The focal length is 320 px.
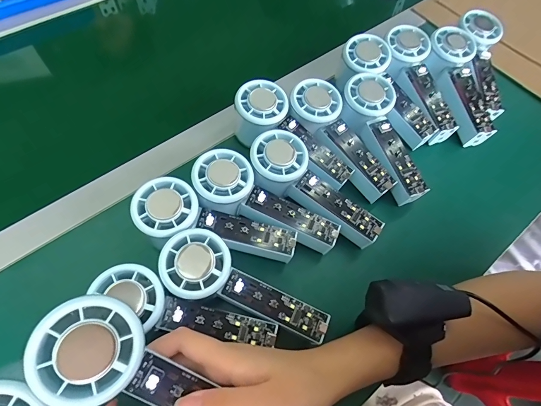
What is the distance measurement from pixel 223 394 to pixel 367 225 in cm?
19.7

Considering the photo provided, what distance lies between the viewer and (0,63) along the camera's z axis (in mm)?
566

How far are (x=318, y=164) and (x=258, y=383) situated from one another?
0.215 meters

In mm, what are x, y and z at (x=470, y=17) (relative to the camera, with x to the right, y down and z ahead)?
(262, -243, 426)

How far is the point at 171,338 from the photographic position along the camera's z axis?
0.230 metres

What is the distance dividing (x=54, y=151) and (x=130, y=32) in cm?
42.8

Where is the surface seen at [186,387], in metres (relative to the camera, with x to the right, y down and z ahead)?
(-0.054, 0.118, 0.203)

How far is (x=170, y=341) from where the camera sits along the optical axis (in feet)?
0.750

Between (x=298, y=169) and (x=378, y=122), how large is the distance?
120 mm

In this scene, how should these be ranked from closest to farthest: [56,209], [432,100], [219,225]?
[219,225]
[432,100]
[56,209]

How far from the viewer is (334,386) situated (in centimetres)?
22.4

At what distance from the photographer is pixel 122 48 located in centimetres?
88.2

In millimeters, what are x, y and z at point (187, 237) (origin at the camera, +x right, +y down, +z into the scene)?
(-71, 29, 271)

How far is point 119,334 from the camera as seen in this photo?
0.185 metres

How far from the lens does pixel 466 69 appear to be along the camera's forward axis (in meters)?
0.395

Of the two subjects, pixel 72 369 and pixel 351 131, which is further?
pixel 351 131

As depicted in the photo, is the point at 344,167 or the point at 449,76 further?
the point at 449,76

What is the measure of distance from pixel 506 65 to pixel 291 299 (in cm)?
57.3

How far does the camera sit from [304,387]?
21.6cm

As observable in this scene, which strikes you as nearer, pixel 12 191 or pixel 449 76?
pixel 449 76

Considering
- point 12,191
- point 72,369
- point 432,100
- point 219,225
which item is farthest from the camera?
point 12,191

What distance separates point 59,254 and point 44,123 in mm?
614

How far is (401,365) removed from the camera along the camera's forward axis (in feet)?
0.822
